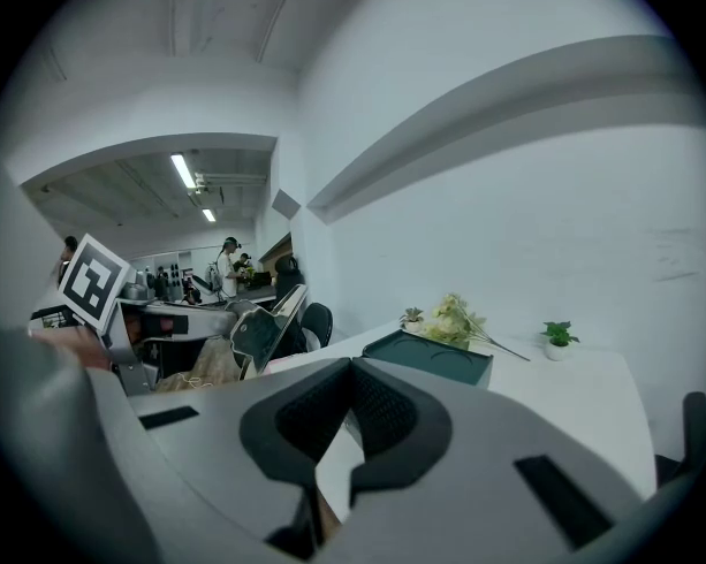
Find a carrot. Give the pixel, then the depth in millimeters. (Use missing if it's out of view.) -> missing
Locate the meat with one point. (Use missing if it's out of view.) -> missing
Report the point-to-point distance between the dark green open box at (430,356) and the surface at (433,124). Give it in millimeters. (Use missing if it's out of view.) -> 693mm
